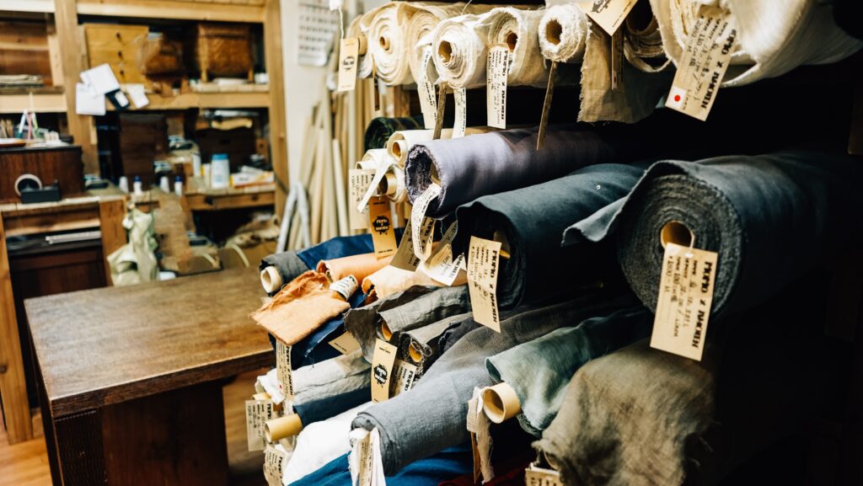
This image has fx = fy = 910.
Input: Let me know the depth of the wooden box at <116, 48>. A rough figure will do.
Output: 3.8 m
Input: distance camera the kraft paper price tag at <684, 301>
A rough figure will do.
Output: 1.2 m
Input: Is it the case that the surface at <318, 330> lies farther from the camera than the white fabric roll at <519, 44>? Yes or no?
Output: yes
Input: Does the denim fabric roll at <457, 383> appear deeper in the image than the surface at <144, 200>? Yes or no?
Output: no
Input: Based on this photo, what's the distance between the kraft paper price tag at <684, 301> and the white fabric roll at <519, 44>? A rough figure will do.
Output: 0.5 m
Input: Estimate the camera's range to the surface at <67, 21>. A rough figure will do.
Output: 3.6 m
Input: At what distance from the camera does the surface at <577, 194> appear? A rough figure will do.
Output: 1.4 m
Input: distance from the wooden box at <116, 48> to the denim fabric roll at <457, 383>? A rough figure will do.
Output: 2.8 m
